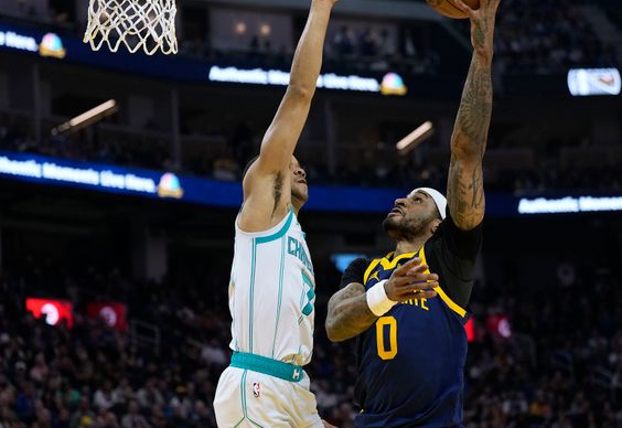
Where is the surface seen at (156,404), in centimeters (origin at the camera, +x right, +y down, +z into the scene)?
(-232, 286, 1879)

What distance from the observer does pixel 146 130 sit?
1143 inches

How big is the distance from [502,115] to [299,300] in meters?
28.2

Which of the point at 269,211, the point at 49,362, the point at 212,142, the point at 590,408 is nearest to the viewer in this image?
the point at 269,211

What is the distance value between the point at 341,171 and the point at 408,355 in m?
23.8

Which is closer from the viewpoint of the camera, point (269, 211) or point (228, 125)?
point (269, 211)

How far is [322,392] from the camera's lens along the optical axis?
21.4 metres

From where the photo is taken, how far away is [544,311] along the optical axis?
28.4 metres

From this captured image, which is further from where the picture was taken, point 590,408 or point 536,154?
point 536,154

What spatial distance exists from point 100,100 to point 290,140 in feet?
81.5

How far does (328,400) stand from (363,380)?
1591cm

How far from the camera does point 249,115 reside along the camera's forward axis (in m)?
31.3

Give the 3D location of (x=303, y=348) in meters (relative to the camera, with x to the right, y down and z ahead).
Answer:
(-0.03, 0.56, 5.20)

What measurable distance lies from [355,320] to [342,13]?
27995 mm

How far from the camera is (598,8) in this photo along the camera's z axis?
34.3m

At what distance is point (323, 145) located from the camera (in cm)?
3091

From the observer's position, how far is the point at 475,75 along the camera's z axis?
503 cm

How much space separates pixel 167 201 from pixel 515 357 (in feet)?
26.7

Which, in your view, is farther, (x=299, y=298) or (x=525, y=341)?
(x=525, y=341)

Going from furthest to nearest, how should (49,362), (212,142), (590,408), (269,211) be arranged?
(212,142), (590,408), (49,362), (269,211)

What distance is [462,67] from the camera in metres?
31.2

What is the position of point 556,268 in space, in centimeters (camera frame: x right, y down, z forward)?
(661, 147, 3332)

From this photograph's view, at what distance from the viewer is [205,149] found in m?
29.9
